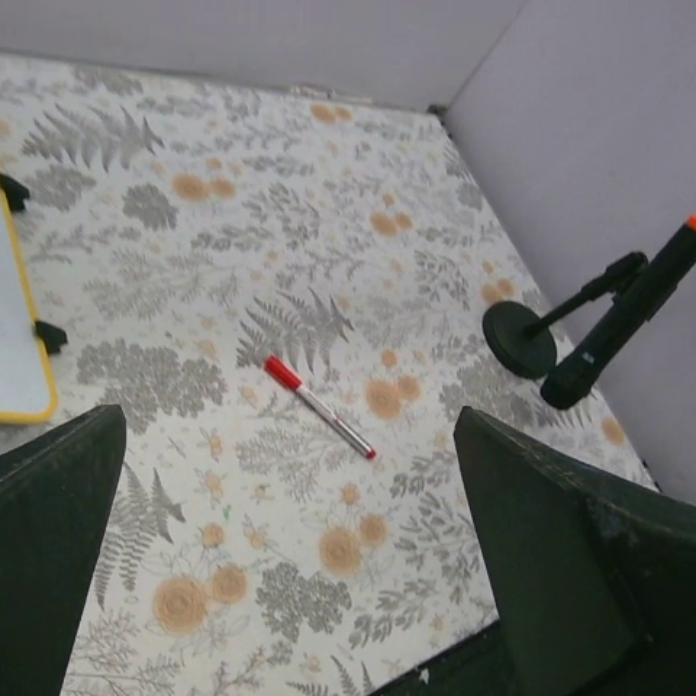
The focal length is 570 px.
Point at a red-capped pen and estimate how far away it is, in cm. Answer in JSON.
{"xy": [319, 406], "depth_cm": 55.7}
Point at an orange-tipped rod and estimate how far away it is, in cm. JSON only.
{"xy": [632, 306], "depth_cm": 58.5}
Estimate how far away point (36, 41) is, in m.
0.64
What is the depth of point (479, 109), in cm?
95.3
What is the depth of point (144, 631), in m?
0.40
